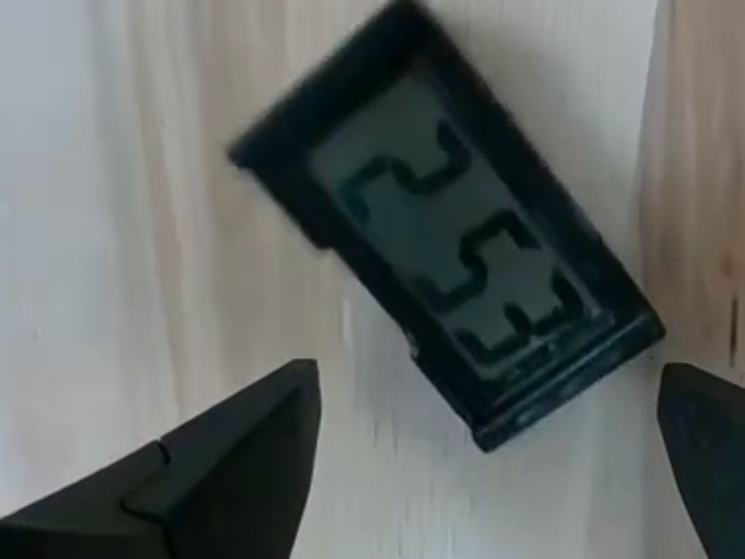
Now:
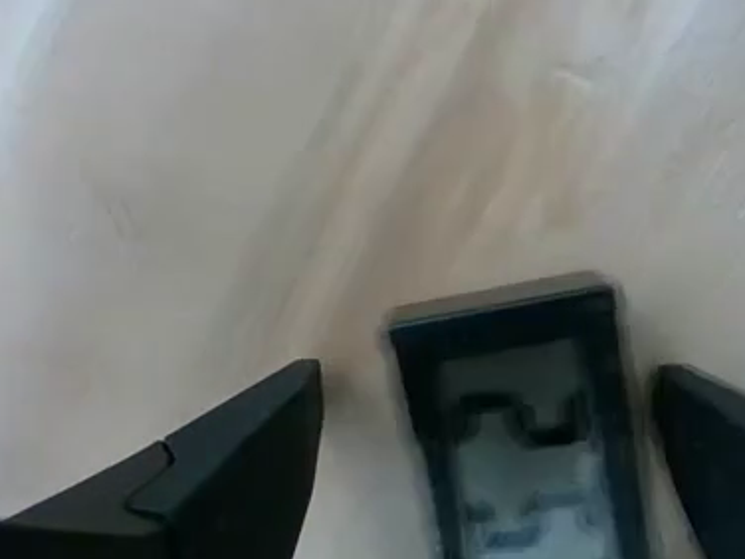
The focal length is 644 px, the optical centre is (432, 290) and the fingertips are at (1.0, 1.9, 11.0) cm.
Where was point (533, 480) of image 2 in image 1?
[455, 225]
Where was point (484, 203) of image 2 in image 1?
out of view
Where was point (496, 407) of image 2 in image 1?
[381, 175]
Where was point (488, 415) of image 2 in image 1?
[378, 184]
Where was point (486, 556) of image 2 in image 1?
[443, 316]
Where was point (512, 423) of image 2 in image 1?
[403, 180]
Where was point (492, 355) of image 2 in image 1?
[349, 124]
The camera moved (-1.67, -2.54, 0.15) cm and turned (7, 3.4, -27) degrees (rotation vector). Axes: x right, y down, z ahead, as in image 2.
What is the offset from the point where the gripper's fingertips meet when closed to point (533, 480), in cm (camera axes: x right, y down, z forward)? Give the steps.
Same point in image 1: (455, 225)
Lens distortion: small
With the camera's turn undone = (455, 225) rotated by (-7, -3.4, 27) degrees = (427, 310)
Shift in y = 310 - 480 = -170 px
Pixels from centre = 310 - 290 = 20 px
Depth = (focal length * move down - pixels from centre * move ahead) / shift = (644 * (-2.54) - 20 * 0.15) / (-170) = (-1635.76 - 3) / (-170) = -1638.76 / (-170) = 9.6 cm
Right of the camera = (x - centre x) * depth / focal length = (533 - 432) * 9.6 / 644 = 1.5 cm
Down from the camera = (y - centre y) * depth / focal length = (480 - 290) * 9.6 / 644 = 2.8 cm
Offset = (right, down, depth) - fingertips = (1.5, 2.8, 9.6) - (1.0, 1.9, 11.0) = (0.5, 0.9, -1.4) cm
Between the fingers? yes
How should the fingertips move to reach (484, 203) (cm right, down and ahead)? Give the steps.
Same point in image 1: out of view, so can't triangulate
Depth by eye: about 10.1 cm
Right of the camera = (x - centre x) * depth / focal length = (484 - 432) * 10.1 / 644 = 0.8 cm
Down from the camera = (y - centre y) * depth / focal length = (203 - 290) * 10.1 / 644 = -1.4 cm
Offset = (right, down, depth) - fingertips = (0.8, -1.4, 10.1) - (1.0, 1.9, 11.0) = (-0.2, -3.3, -0.9) cm
Between the fingers? no
